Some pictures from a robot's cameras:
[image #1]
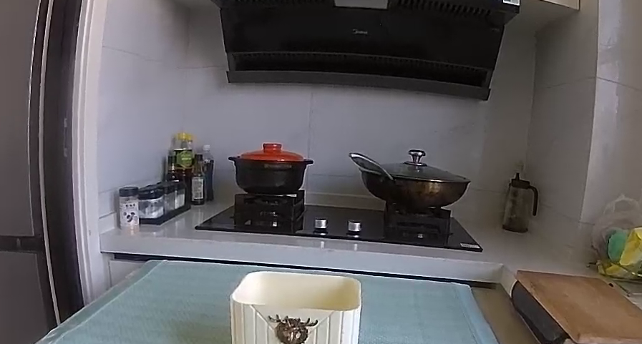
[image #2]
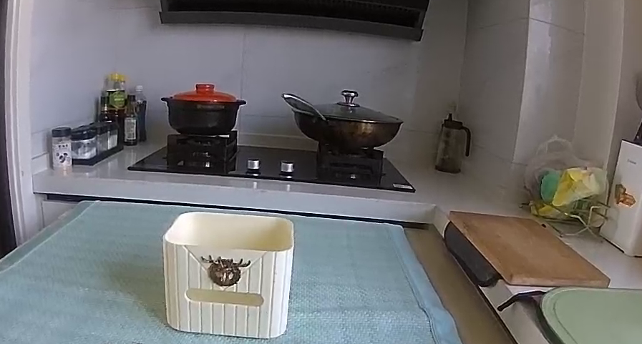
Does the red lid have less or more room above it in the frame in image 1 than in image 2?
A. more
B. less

A.

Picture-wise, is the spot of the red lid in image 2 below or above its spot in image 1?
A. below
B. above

B.

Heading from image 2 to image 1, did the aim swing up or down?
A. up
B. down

A.

